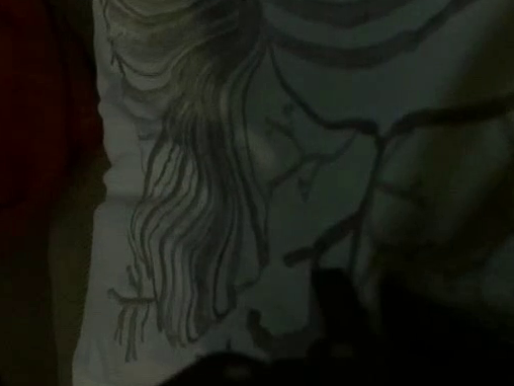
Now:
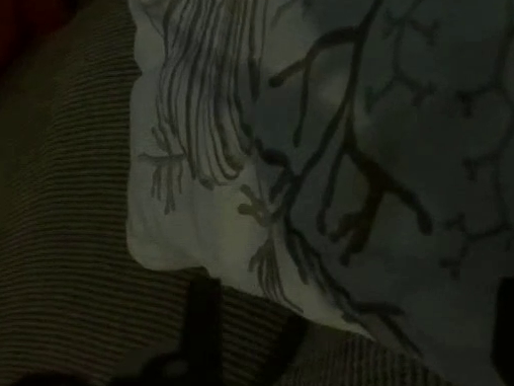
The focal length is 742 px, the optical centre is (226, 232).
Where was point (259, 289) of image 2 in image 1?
hidden
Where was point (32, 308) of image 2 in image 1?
out of view
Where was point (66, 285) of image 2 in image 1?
hidden
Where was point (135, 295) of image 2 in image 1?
hidden
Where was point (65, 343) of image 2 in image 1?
out of view
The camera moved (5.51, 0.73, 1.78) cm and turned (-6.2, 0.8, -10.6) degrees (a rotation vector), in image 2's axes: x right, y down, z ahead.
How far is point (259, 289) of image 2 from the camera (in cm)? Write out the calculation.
Same point in image 1: hidden, so can't triangulate
Depth ≈ 28.6 cm
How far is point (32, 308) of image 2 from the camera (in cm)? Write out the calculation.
Same point in image 1: out of view, so can't triangulate
Depth ≈ 59.9 cm
